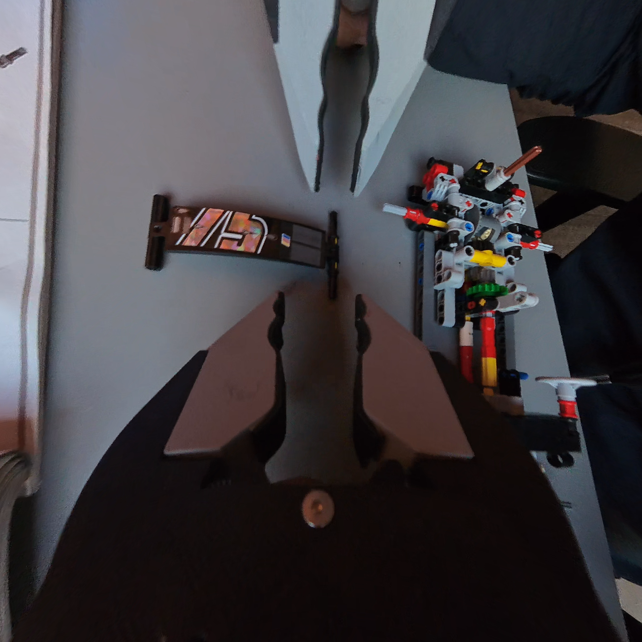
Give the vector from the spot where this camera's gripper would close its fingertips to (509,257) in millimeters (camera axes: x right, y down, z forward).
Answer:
(122, -26, 22)

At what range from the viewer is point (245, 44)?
0.579 feet

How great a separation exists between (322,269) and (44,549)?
176 mm

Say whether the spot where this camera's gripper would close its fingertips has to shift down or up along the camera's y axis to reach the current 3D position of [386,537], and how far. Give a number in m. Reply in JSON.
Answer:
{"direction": "down", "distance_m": 0.052}

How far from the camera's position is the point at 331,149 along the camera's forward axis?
0.597ft

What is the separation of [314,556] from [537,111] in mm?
546

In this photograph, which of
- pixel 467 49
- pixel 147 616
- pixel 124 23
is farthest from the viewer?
pixel 467 49

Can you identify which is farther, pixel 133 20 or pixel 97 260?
pixel 133 20

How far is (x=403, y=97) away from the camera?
13.0 centimetres

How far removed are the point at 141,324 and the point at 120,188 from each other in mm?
75

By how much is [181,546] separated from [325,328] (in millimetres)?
123

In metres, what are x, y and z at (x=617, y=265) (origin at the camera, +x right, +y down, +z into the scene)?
(0.249, -0.047, 0.227)

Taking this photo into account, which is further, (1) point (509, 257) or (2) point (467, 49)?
(2) point (467, 49)

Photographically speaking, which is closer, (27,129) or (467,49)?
(27,129)

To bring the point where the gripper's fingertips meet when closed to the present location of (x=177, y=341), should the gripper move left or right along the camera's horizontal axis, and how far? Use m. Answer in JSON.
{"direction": "left", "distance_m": 0.074}

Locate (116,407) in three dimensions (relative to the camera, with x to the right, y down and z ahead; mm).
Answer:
(-97, 41, 127)

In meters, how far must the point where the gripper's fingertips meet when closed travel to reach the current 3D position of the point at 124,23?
0.20

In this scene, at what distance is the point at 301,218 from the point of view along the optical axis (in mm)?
168

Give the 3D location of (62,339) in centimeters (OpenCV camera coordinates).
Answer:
(-12.1, 0.9, 12.6)

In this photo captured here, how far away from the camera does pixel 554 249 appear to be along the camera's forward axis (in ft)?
3.71

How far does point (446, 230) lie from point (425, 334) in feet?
0.24

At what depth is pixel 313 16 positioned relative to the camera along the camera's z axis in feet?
0.38

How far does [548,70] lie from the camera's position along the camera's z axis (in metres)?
0.24

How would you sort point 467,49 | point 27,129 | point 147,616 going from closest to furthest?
point 147,616 < point 27,129 < point 467,49

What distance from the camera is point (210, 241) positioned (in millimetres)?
137

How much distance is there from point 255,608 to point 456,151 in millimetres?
272

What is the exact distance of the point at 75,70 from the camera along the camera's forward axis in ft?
0.48
